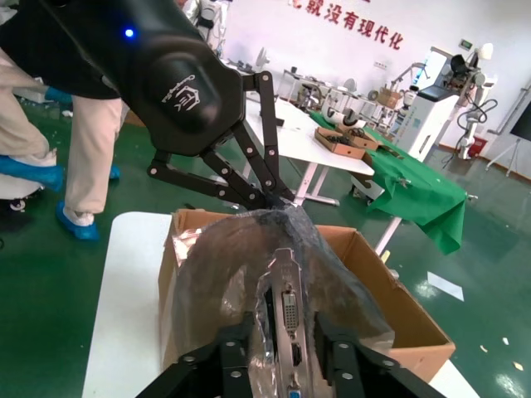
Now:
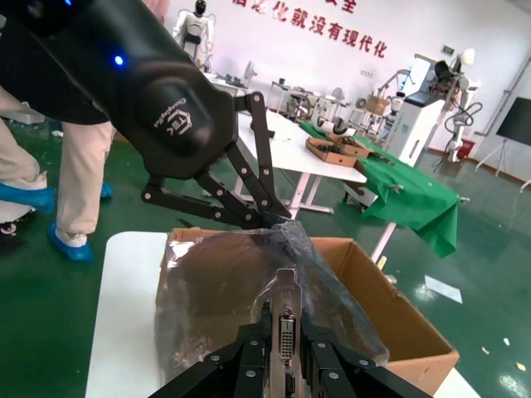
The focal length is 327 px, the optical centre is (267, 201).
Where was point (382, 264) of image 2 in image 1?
[386, 258]
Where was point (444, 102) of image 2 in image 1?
[458, 97]
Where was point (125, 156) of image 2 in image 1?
[134, 139]
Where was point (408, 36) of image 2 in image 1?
[425, 28]
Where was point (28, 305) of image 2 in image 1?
[35, 280]
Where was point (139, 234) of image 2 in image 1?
[145, 214]
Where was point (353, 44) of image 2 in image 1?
[368, 34]
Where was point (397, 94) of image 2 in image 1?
[411, 88]
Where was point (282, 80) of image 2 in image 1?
[294, 68]
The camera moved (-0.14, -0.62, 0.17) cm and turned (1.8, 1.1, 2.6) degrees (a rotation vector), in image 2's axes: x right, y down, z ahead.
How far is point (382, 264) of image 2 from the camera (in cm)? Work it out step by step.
Same point in image 1: (386, 258)
Lens distortion: small
With the camera's turn undone = (386, 258) rotated by (-1.8, -1.1, -2.6) degrees = (382, 263)
Disparity in y = 263 − 264 = -1 px, too small to triangulate
Depth by eye ≈ 233.6 cm
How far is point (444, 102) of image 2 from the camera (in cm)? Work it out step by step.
Same point in image 1: (458, 97)
Lens distortion: small
With the camera's turn undone = (458, 97) rotated by (-1.8, -1.1, -2.6) degrees = (443, 101)
Disparity in x = 443 − 444 = -1 px, too small to triangulate
Depth by eye ≈ 283.5 cm
